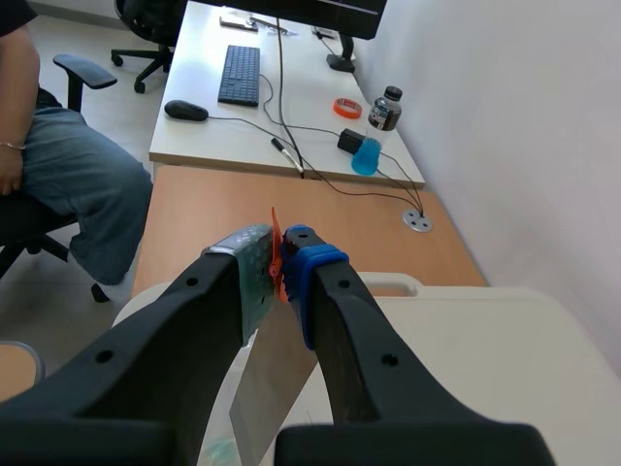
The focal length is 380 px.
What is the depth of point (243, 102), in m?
1.055
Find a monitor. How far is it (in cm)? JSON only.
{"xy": [354, 18], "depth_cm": 115.7}
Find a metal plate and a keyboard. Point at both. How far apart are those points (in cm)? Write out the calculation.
Metal plate: at (419, 223), depth: about 89.3 cm
Keyboard: at (240, 77), depth: about 114.7 cm
Difference in the image plane: about 65.3 cm
Depth difference = 114.7 - 89.3 = 25.4 cm
Straight-line distance = sqrt(difference in the image plane^2 + depth difference^2) = sqrt(65.3^2 + 25.4^2) = 70.1 cm
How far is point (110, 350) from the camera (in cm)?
6.5
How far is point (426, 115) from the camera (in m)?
1.063
